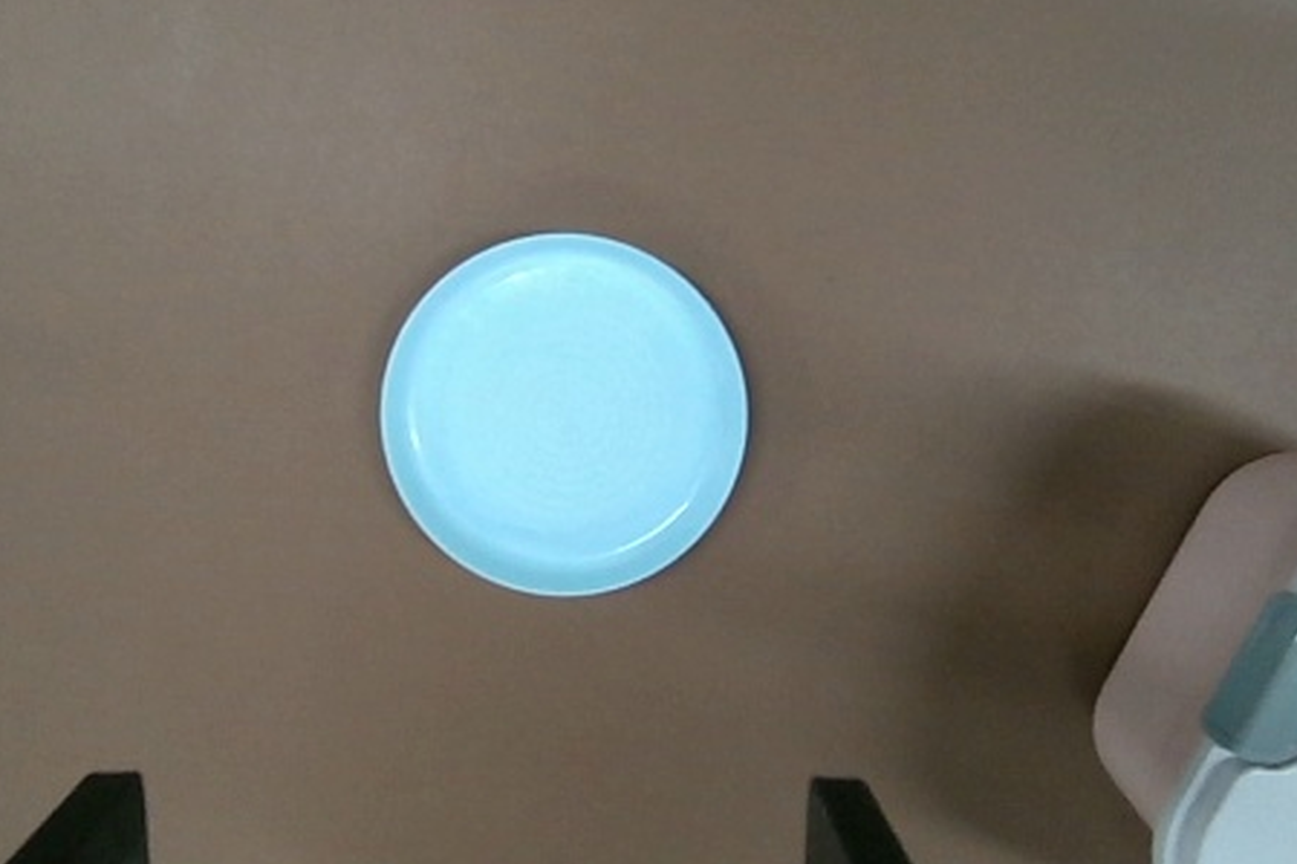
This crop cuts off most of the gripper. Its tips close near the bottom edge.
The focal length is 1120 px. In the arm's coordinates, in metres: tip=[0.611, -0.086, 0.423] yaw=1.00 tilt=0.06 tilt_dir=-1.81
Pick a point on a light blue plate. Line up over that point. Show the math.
Light blue plate: pixel (567, 403)
Where the gripper would land: (576, 448)
Offset right in the image ≈ -0.004 m
Offset up in the image ≈ 0.023 m
Image right, in the arm's axes = (cos(yaw), sin(yaw)) = (cos(1.00), sin(1.00)) = (0.540, 0.841)
Image up, in the arm's axes = (-sin(yaw), cos(yaw)) = (-0.841, 0.540)
Move = offset right · image right + offset up · image up = -0.004 · (0.540, 0.841) + 0.023 · (-0.841, 0.540) = (-0.022, 0.009) m
Target = tip + move = (0.611, -0.086) + (-0.022, 0.009) = (0.589, -0.077) m
Length of the move = √((-0.022)² + 0.009²) = 0.024 m
Lined up before moving (within 0.02 m)? 0.024 ≥ 0.02, so no
